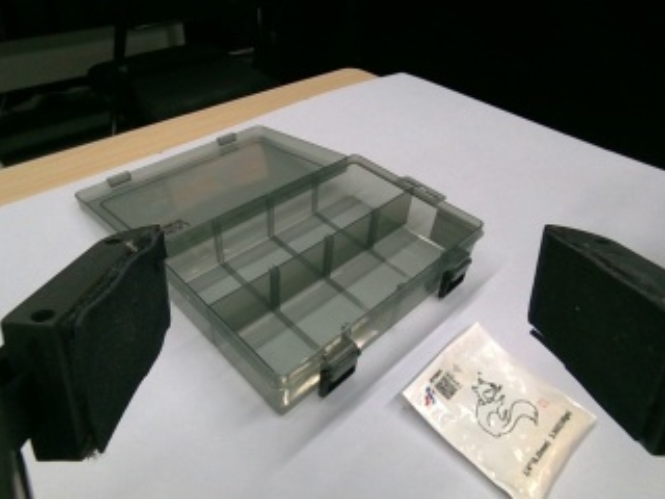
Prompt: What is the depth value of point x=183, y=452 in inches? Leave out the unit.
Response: 9.1

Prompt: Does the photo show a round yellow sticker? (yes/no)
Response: No.

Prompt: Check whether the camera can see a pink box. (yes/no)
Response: No.

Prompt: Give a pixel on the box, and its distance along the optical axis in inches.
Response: x=316, y=271, 12.6 in

